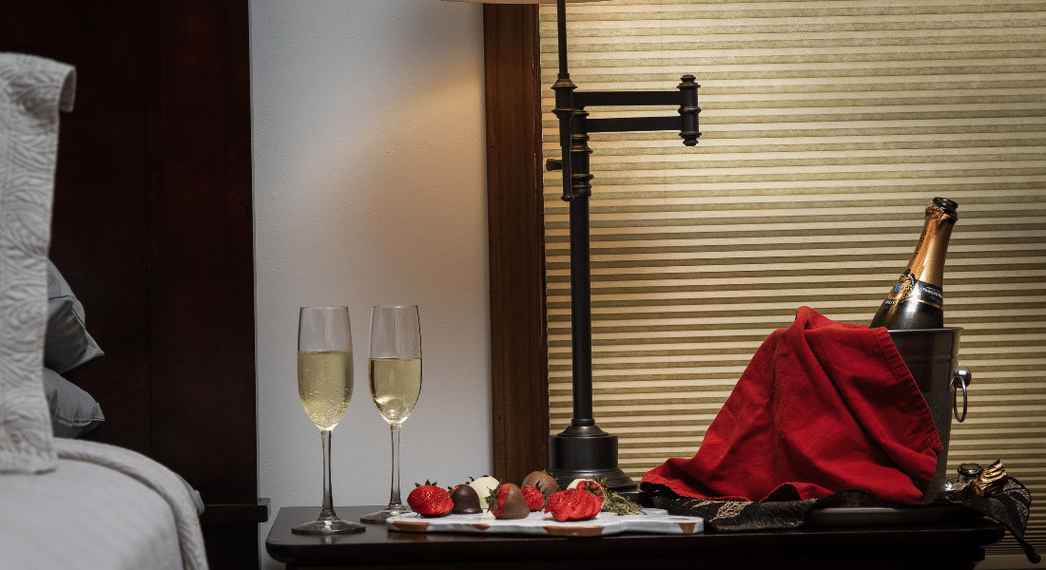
Could you tell me the width of the champagne flute at (x=326, y=392) in m? Number only.
=> 0.05
Could you tell me the width of the second champagne flute at (x=394, y=382) in m? Number only.
=> 0.05
Estimate the camera's range to the white plate. Answer in m. Number only.
=> 1.37
Which is physically bigger? the champagne flute at (x=326, y=392) or the white plate
=> white plate
